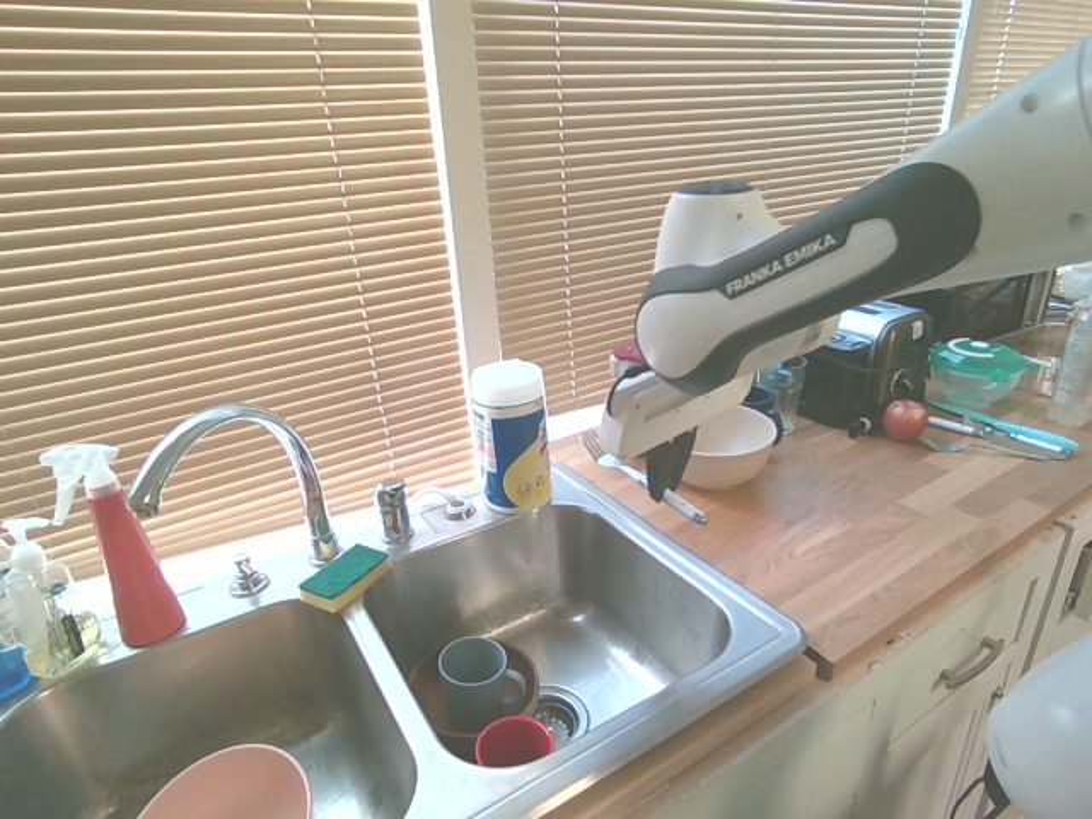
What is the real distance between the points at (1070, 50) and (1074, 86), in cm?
2.8
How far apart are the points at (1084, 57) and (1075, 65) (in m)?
0.005
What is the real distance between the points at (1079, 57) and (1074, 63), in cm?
0.4
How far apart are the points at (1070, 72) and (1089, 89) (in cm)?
1.7
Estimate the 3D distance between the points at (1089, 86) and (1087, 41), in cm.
3.0
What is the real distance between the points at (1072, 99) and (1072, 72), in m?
0.016
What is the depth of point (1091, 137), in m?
0.323
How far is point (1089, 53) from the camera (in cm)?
32.7
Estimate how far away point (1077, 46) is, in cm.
33.7
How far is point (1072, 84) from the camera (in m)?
0.329
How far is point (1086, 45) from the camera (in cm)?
33.2
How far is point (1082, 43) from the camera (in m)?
0.335
